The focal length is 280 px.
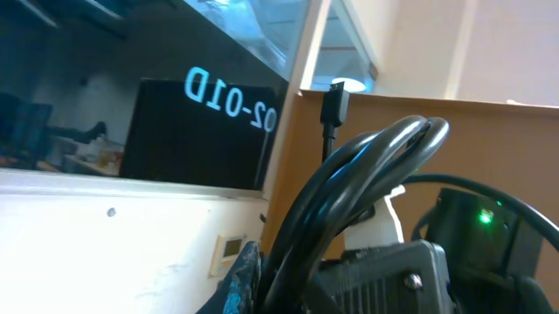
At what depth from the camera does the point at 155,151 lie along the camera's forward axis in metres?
0.68

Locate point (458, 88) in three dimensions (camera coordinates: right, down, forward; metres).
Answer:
(1.181, -0.457, 1.855)

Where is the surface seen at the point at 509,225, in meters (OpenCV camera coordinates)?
(0.173, 0.051, 0.212)

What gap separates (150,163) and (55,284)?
288mm

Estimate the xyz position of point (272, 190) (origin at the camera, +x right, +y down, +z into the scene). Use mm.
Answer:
(-30, 125, 1074)

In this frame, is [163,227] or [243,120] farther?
[243,120]

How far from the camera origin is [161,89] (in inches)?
25.96

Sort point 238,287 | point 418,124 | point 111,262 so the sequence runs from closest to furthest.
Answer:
point 238,287
point 418,124
point 111,262

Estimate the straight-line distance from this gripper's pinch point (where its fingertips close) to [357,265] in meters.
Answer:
0.06

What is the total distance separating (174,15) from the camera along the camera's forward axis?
64.8cm

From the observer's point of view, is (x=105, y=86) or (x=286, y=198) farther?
(x=286, y=198)

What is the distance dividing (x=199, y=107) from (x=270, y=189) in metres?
0.44

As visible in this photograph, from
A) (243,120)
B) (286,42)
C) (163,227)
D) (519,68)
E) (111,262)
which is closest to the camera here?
(111,262)

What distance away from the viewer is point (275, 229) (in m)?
1.03

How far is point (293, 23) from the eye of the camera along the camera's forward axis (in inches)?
41.35

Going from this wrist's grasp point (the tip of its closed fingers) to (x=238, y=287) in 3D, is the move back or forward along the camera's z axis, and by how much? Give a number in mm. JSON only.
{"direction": "back", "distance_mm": 31}

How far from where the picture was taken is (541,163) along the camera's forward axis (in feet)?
2.09

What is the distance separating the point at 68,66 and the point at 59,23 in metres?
0.07

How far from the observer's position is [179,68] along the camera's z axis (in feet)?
2.26

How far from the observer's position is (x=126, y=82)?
23.16 inches

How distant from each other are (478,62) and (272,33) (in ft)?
5.21

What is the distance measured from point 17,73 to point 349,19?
1360mm

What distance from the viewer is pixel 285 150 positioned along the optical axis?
1067mm

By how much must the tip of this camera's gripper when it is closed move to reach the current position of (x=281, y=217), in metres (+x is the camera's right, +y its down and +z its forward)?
(0.007, 0.184, 0.936)

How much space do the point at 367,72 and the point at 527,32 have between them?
3.168ft

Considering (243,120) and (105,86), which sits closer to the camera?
(105,86)

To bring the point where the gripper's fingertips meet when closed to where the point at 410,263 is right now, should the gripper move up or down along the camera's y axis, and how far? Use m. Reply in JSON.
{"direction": "down", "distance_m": 0.020}
